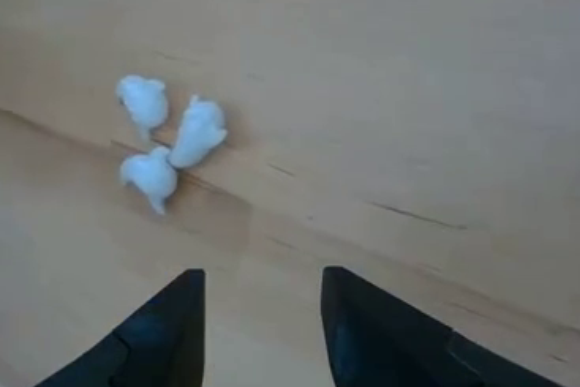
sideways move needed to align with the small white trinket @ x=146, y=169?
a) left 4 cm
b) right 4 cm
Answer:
a) left 4 cm
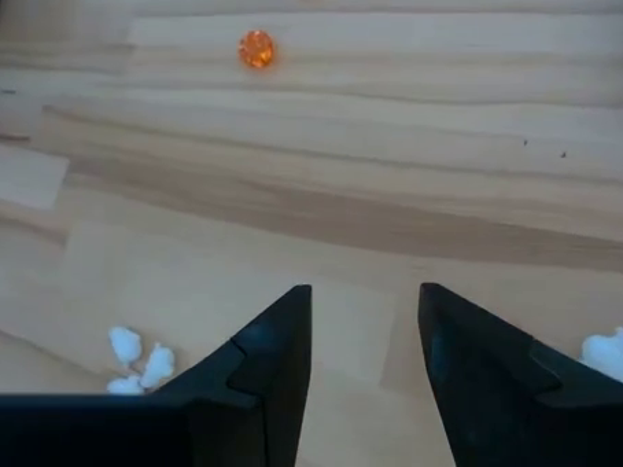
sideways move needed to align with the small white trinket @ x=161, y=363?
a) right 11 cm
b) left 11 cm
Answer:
b) left 11 cm
